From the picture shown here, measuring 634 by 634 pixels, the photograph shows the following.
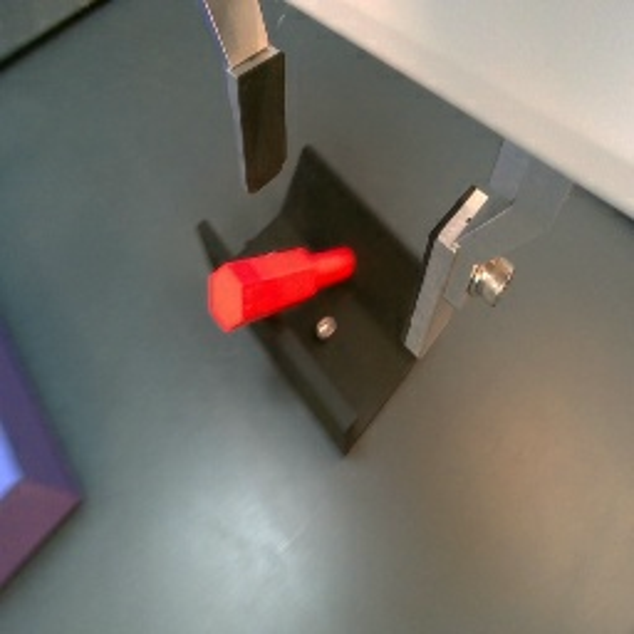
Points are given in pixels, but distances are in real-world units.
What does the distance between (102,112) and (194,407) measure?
0.220 metres

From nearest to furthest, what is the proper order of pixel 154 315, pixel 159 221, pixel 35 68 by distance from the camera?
pixel 154 315
pixel 159 221
pixel 35 68

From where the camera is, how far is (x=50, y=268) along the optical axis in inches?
10.70

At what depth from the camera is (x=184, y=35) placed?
35.5cm

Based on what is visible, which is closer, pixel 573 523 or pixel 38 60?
pixel 573 523

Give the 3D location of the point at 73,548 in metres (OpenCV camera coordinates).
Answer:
(-0.128, 0.093, 0.208)

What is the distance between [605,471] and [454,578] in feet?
0.321

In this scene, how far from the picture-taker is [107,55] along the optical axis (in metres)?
0.349

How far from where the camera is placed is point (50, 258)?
0.900 feet

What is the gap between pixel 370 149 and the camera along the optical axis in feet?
0.981

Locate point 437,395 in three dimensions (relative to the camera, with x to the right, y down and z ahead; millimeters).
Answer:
(76, 34, 231)

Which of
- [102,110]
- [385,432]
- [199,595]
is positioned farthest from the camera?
[102,110]

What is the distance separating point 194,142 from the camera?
0.308m

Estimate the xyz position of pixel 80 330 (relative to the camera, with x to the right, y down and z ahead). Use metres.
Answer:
(-0.151, 0.005, 0.254)

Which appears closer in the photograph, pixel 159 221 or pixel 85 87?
pixel 159 221

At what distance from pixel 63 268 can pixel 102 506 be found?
133 mm

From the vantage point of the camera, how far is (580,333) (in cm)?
24.1

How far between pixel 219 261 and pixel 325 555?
5.20 inches

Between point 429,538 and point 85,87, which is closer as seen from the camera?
point 429,538

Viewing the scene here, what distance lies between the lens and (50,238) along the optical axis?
11.04 inches

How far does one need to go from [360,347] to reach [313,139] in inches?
5.53

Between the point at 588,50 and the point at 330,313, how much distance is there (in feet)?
0.633

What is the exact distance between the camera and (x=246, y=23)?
13.9cm
